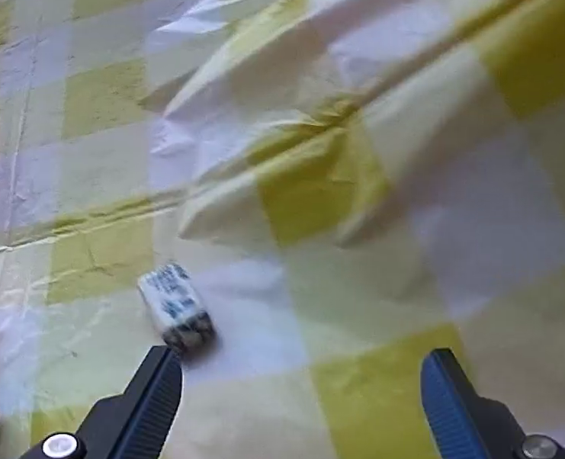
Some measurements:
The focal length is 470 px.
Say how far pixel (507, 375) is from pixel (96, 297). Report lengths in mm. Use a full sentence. A string stretched from pixel (507, 375) to pixel (96, 297) would measure 172 millimetres.
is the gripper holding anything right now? No, it's empty.
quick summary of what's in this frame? A small, whitish block-like object with dark markings lies on a creased yellow-and-white checked covering, with two dark gripper fingers at the bottom of the frame.
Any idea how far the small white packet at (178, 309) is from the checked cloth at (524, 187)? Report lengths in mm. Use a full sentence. Going straight from the small white packet at (178, 309) to the checked cloth at (524, 187) covers 139 millimetres.
